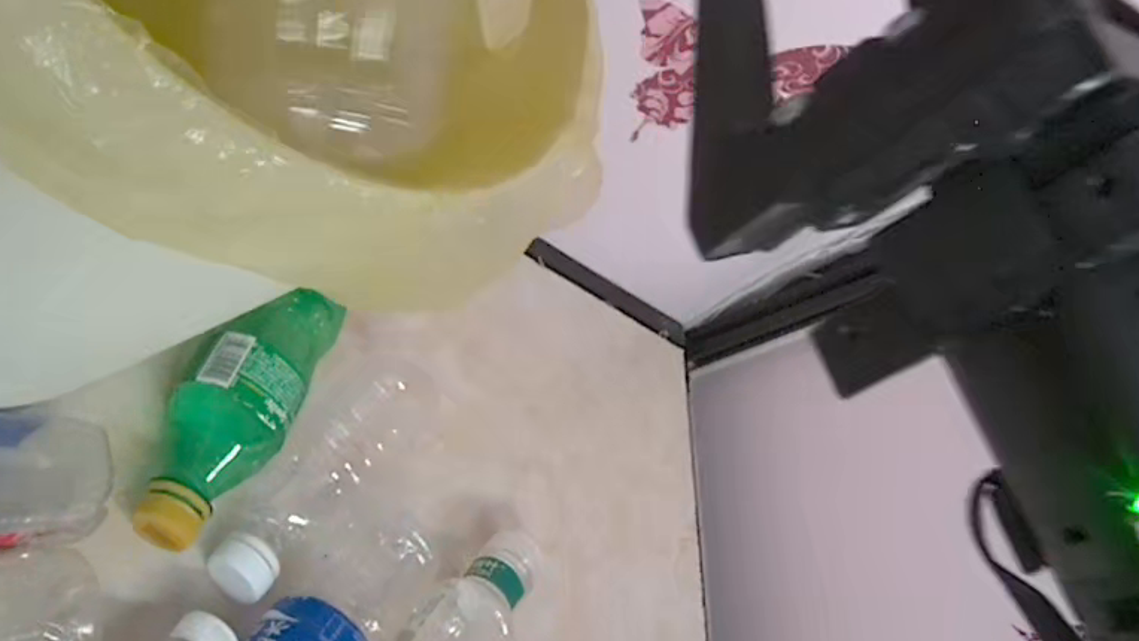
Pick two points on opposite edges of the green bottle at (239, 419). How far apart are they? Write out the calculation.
Physical span ≈ 5.7 cm
Edges: (176, 386), (281, 442)
Apparent span = √((281 - 176)² + (442 - 386)²) = 119 px
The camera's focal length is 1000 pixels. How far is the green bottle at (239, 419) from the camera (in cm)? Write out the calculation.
Distance = focal length · physical span / apparent span = 1000 · 5.7 / 119 = 47.9 cm
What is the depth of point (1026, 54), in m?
0.13
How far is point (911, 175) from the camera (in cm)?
14.7
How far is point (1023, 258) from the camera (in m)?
0.15
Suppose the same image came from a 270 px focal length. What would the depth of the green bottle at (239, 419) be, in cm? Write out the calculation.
Distance = focal length · physical span / apparent span = 270 · 5.7 / 119 = 12.9 cm
